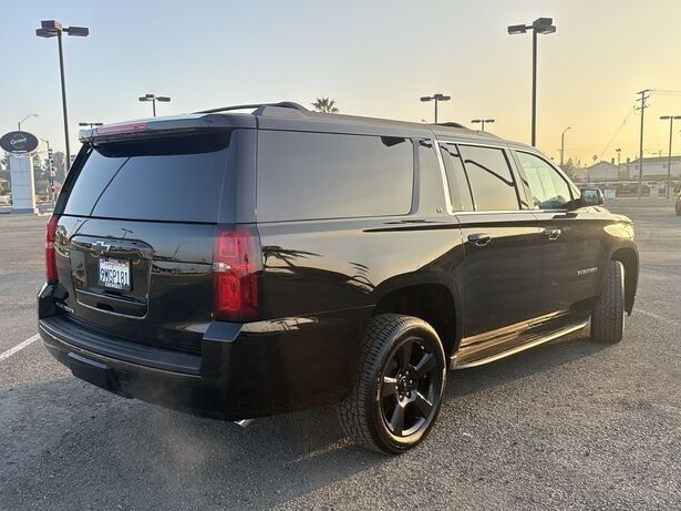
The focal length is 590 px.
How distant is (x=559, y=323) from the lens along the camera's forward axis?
480cm

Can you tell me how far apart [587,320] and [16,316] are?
6.29 meters

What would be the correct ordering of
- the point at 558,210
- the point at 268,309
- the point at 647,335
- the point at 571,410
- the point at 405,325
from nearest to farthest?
the point at 268,309, the point at 405,325, the point at 571,410, the point at 558,210, the point at 647,335

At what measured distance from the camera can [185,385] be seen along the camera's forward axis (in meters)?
2.73

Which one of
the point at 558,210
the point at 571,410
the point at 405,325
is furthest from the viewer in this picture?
the point at 558,210

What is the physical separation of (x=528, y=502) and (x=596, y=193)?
3144 millimetres

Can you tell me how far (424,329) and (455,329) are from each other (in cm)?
40

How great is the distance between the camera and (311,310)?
112 inches

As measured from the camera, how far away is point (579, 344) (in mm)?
5571

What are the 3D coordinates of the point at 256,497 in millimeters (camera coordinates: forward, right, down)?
(2911, -416, 1194)

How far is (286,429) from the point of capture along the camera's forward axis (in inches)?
146

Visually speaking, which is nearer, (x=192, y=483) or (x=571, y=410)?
(x=192, y=483)

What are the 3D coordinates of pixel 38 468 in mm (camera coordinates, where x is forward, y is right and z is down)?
(3214, -1654, 1163)

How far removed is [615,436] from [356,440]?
62.8 inches

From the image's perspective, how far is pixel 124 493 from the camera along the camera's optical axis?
295cm

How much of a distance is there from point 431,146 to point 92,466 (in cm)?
275

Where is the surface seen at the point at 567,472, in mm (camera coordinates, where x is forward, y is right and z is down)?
(3122, 1201, 1149)

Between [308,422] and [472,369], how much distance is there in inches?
66.5

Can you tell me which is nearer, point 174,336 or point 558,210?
point 174,336

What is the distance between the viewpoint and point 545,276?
4.50 meters

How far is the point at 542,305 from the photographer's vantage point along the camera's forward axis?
4.51 metres

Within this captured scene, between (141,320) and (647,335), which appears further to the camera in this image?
(647,335)

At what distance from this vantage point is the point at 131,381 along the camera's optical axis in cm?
293
